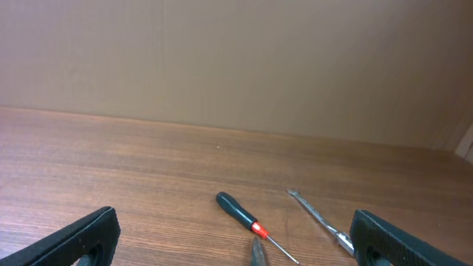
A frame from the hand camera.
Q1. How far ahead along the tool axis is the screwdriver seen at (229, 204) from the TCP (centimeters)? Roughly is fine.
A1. 21 centimeters

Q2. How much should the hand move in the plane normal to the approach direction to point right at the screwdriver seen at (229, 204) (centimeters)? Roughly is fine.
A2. left: 1 centimeter and down: 17 centimeters

